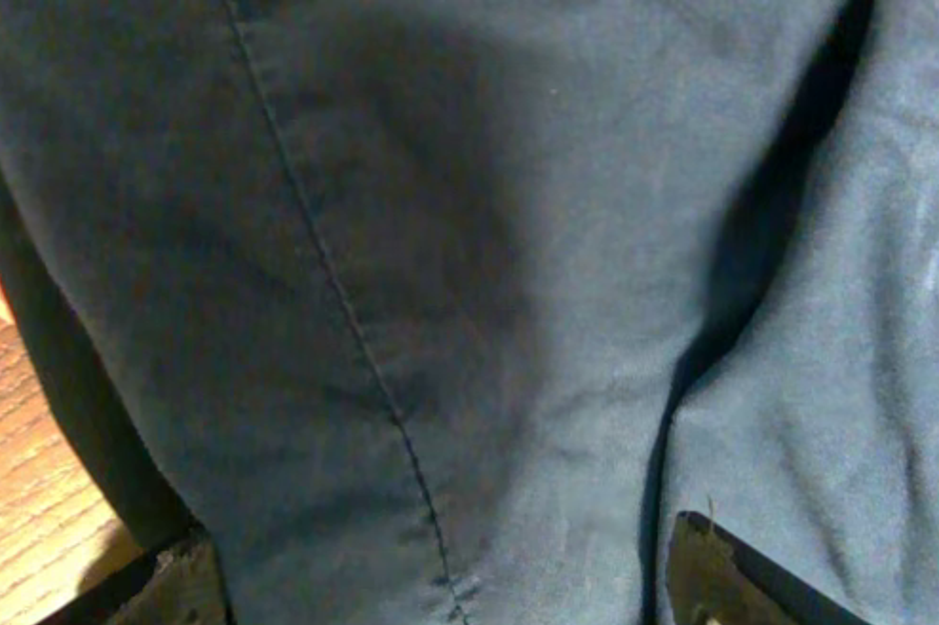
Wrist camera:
Taken left-right from the claw, the cloth near (533, 272) is located 17 mm right.
From the hand camera's perspective, the cloth near (533, 272) is offset from the gripper centerline by 32 mm up.
In the pointing direction, the distance still to close between the jaws and the cloth near (533, 272) is 47 mm.
